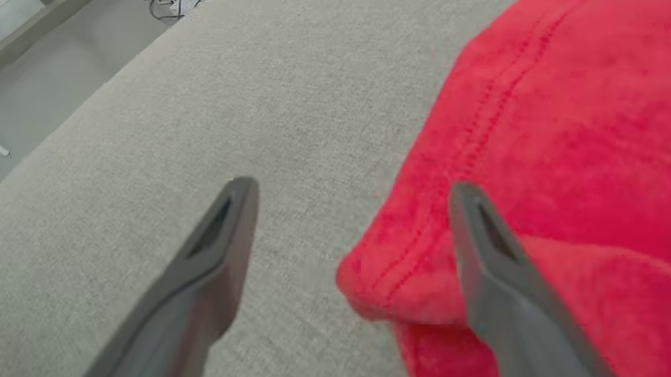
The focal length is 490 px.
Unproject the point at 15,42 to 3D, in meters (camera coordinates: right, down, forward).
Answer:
(-1.930, -0.883, 2.963)

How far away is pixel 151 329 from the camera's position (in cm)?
7.2

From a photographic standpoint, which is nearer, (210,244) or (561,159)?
(210,244)

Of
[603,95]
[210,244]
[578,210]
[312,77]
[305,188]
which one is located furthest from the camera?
[312,77]

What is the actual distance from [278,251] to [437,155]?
0.251 ft

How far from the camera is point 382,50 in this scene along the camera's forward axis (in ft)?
0.921

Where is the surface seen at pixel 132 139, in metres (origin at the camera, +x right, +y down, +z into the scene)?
(-0.143, -0.035, 0.349)

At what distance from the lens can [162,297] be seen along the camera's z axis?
7.8 centimetres

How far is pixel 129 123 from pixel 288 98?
0.155 m

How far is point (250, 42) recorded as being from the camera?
1.240 feet

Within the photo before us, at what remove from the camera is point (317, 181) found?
223 mm

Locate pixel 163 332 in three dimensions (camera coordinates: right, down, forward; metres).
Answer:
(-0.025, 0.021, 0.072)

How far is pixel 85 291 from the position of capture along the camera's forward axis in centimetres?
25.4

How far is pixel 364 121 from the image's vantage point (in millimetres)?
238

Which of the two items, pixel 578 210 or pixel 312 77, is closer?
pixel 578 210

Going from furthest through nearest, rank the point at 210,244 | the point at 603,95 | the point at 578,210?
the point at 603,95
the point at 578,210
the point at 210,244

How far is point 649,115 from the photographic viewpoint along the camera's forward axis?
16.7 centimetres

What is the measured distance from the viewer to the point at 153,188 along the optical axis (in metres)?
0.287

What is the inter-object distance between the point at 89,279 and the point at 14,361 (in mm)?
51

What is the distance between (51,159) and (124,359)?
387 mm

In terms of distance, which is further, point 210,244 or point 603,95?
point 603,95

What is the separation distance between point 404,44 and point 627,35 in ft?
0.376
